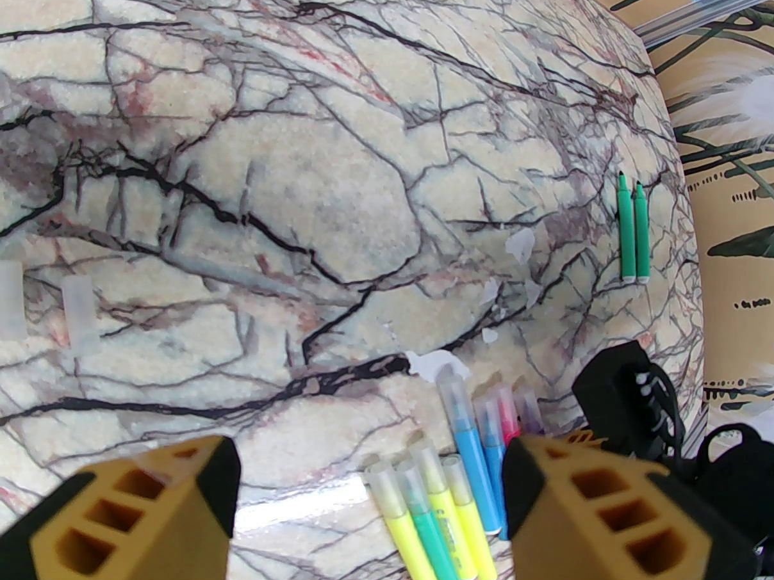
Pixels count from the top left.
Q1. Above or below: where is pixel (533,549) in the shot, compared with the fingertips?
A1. below

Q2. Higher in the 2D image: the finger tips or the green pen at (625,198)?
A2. the green pen at (625,198)

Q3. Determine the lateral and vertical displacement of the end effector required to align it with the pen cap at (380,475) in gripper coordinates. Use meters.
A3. 0.01 meters right and 0.13 meters down

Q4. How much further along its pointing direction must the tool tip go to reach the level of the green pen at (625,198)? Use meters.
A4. ~0.30 meters

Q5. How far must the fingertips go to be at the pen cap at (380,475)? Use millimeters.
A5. ~145 millimeters

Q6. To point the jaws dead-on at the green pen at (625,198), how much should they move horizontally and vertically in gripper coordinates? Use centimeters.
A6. 29 centimeters right and 5 centimeters down

